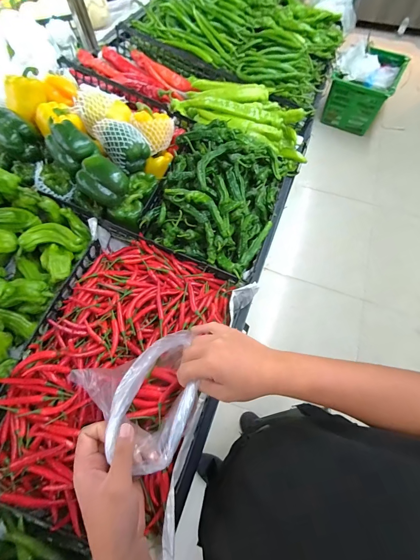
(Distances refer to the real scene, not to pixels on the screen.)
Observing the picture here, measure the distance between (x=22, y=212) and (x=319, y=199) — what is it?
2195 millimetres

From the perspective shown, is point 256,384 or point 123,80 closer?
point 256,384

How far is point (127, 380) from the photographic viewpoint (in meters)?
0.36

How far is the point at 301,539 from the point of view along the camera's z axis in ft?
0.83

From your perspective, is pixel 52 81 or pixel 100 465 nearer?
pixel 100 465

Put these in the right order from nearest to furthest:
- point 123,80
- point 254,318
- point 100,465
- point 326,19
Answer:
point 100,465
point 123,80
point 326,19
point 254,318

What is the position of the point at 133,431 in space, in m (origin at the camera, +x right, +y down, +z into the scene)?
(-0.089, 0.176, 0.310)

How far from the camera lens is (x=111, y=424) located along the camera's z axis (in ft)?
1.01

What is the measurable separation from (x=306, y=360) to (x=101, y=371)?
31.1 cm

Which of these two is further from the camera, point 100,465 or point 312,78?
point 312,78

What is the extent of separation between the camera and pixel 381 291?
1.73 meters

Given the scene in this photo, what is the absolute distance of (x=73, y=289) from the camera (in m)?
0.54

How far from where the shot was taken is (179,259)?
2.025 ft

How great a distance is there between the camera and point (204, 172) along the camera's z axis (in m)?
0.61

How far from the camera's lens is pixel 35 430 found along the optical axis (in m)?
0.44

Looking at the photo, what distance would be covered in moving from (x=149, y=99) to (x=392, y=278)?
1.77 m

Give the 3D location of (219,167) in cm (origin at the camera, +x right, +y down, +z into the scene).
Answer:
(2.6, -28.8, 68.3)

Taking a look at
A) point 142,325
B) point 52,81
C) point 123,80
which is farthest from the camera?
point 123,80

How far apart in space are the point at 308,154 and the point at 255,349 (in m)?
2.44

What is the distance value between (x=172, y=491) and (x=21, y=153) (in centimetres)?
74.5

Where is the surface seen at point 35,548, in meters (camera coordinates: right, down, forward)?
(-0.247, 0.382, 0.379)

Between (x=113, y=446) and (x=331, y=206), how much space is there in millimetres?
2316

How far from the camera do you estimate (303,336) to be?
5.545 ft
